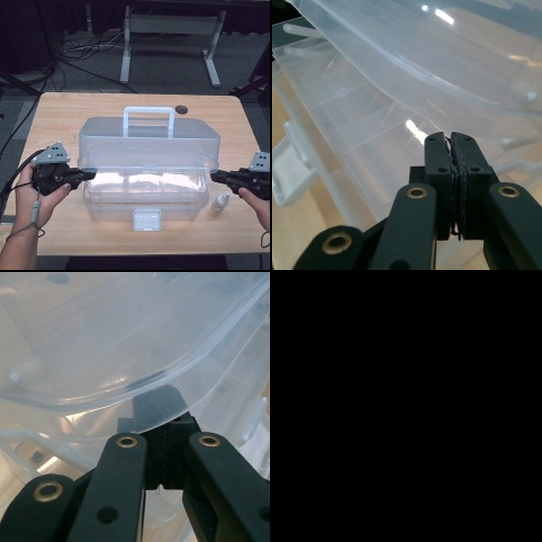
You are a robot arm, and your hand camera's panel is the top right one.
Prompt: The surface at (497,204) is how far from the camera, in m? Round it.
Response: 0.06

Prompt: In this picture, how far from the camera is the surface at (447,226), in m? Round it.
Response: 0.08

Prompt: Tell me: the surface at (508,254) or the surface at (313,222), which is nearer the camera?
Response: surface at (508,254)

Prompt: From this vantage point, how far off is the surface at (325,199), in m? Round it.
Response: 0.30

